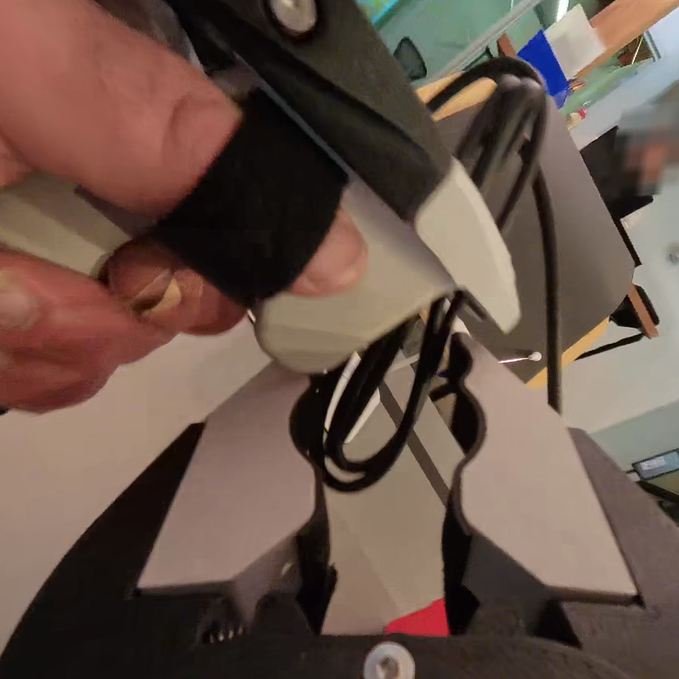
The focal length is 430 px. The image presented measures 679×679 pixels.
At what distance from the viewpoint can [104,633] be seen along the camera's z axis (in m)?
0.057

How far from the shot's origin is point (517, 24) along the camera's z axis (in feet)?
13.504

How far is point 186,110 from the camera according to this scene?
0.071m

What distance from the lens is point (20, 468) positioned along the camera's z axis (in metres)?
0.240

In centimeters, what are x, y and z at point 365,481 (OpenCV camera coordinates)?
(0.9, 4.5, 13.0)

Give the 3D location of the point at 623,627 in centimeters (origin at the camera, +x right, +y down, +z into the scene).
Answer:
(3.9, 3.9, 5.0)

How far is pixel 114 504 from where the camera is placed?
0.251 ft

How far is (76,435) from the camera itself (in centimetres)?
27.1

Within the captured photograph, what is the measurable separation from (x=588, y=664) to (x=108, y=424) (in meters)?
0.302

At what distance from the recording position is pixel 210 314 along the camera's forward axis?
0.111 metres

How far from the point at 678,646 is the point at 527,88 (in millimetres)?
117

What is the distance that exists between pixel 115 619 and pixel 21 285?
0.204 ft

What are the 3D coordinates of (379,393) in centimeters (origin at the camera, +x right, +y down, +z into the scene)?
(6.3, 8.4, 61.5)

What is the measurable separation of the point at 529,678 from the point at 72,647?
57 millimetres

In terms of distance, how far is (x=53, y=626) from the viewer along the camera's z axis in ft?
0.192

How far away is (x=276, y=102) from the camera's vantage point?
0.079 meters
